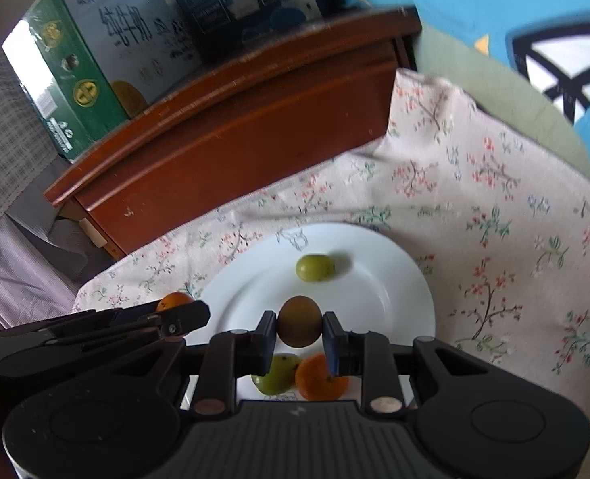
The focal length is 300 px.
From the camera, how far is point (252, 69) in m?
0.248

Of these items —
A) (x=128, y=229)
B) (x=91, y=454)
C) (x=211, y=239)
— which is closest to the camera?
(x=91, y=454)

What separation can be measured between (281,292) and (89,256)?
1.625 feet

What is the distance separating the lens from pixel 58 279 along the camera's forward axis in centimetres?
45.2

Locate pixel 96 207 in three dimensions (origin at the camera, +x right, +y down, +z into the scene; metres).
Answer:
(-0.261, -0.044, 0.333)

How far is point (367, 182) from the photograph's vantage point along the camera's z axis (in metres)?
0.304

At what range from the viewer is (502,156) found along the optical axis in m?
0.176

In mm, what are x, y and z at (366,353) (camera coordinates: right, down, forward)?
(21, 34, 83)

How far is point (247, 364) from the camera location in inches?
3.70

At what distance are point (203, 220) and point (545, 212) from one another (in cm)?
35.6

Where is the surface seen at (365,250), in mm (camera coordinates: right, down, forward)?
(57, 9, 239)

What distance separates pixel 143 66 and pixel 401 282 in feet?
1.209

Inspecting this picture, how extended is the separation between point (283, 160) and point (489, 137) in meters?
0.222

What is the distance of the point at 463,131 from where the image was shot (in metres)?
0.218

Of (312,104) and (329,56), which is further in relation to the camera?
(312,104)

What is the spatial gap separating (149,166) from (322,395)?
0.296 metres

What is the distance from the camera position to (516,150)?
0.516 ft

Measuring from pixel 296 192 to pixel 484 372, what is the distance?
0.303m

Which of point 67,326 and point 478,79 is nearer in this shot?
point 67,326

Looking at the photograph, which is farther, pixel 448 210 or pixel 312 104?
pixel 312 104

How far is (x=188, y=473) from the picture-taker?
0.036m

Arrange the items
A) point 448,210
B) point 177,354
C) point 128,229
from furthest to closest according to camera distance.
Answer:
1. point 128,229
2. point 448,210
3. point 177,354

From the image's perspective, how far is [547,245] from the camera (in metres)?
0.157
